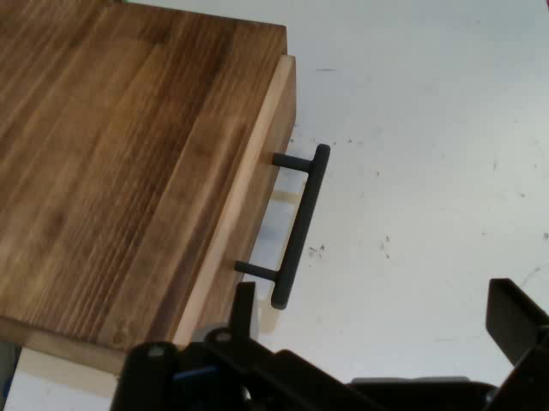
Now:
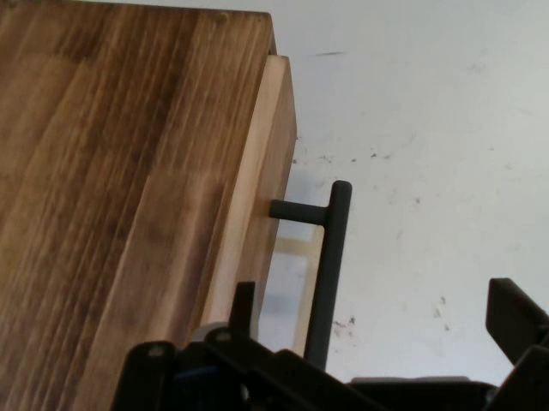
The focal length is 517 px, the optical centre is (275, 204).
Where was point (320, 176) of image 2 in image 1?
[309, 151]
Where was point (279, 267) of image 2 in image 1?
[273, 209]
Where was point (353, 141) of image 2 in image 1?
[335, 130]
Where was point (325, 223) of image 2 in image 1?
[309, 170]
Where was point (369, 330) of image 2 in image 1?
[333, 254]
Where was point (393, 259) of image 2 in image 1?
[355, 210]
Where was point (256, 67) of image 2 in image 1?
[274, 59]
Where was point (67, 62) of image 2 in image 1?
[146, 44]
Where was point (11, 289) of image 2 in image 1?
[104, 174]
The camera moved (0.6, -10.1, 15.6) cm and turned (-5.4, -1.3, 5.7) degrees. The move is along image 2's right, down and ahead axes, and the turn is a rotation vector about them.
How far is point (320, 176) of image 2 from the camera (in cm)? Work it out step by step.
Match in image 1: (309, 151)
Lens distortion: small
Corrected for the turn = (309, 151) rotated by (5.4, 1.3, -5.7) degrees = (313, 97)
Disparity in y = 97 - 176 = -79 px
Pixels from centre = 97 - 204 = -107 px
Depth = (focal length * move down - pixels from centre * move ahead) / disparity = (517 * (-10.1) - (-107) * 15.6) / (-79) = (-5221.7 - (-1669.2)) / (-79) = -3552.5 / (-79) = 45.0 cm
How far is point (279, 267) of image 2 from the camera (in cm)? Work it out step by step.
Match in image 1: (273, 209)
Lens distortion: small
Corrected for the turn = (273, 209) rotated by (5.4, 1.3, -5.7) degrees = (283, 160)
Disparity in y = 160 - 267 = -107 px
Pixels from centre = 160 - 204 = -44 px
Depth = (focal length * move down - pixels from centre * move ahead) / disparity = (517 * (-10.1) - (-44) * 15.6) / (-107) = (-5221.7 - (-686.4)) / (-107) = -4535.3 / (-107) = 42.4 cm
